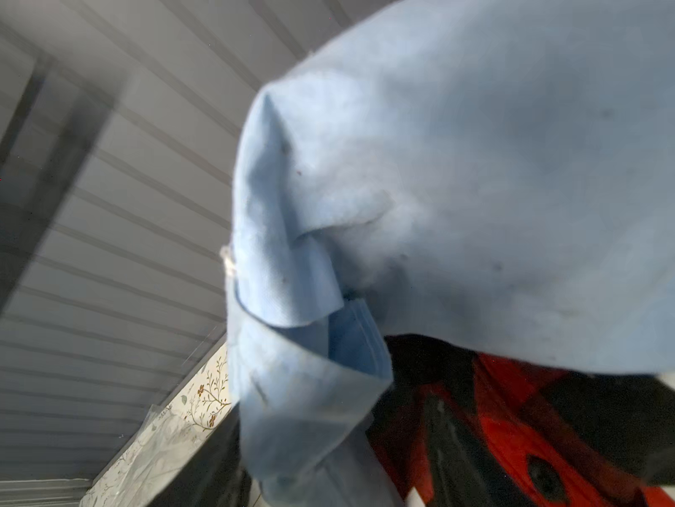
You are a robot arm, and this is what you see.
Is point 440,404 at a shallower depth than point 205,49?
Answer:
yes
what depth is point 363,102 at
Report lengths in millimeters. Reply in plain English.
Answer:
Around 62 millimeters.
200 millimeters — is point 426,418 closer than that to the camera?
Answer:
yes
